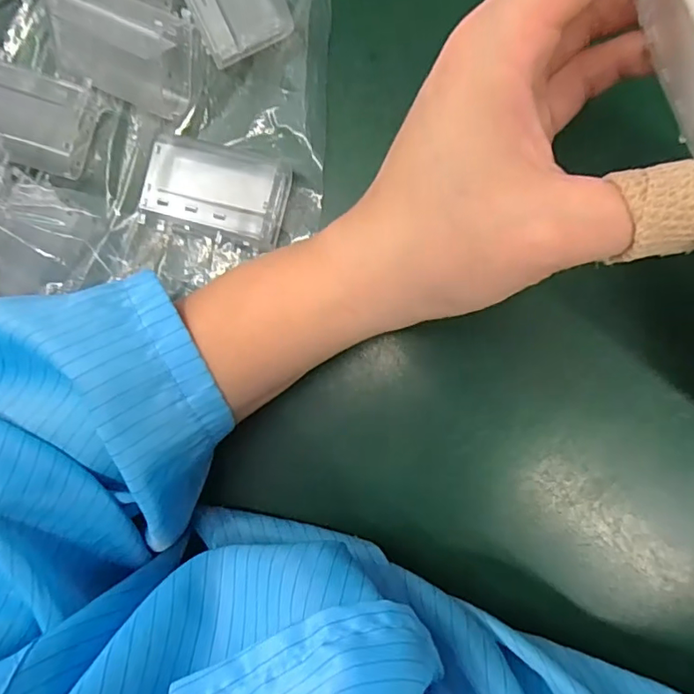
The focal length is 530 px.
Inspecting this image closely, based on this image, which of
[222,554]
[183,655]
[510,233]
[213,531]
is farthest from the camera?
[213,531]

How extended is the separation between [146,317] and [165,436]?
0.131ft

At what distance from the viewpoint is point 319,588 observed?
202 mm

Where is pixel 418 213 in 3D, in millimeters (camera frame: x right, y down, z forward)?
(19, -36, 144)

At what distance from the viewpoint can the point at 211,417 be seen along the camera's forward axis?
0.614 feet

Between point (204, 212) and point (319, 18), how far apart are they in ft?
0.327

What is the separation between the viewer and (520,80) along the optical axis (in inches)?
5.11

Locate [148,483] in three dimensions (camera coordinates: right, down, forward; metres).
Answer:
(-0.068, 0.046, 0.181)

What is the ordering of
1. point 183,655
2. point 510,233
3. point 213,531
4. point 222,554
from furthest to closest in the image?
point 213,531, point 222,554, point 183,655, point 510,233

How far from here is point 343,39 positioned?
0.240 m

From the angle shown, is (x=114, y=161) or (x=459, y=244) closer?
(x=459, y=244)

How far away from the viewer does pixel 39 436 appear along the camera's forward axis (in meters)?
0.186

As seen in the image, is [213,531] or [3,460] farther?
[213,531]

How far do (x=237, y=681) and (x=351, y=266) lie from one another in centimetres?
12.0

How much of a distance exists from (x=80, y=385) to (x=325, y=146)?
0.145 meters

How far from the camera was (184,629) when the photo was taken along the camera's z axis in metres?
0.169

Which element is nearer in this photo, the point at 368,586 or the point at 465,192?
the point at 465,192

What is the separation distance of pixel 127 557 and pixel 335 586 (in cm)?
8.1

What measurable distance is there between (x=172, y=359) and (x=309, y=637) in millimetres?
93

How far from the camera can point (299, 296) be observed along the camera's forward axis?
0.166m

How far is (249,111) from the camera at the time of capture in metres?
0.242

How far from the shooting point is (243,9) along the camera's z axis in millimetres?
220

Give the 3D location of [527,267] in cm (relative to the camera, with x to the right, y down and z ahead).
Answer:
(4.7, -2.1, 13.9)
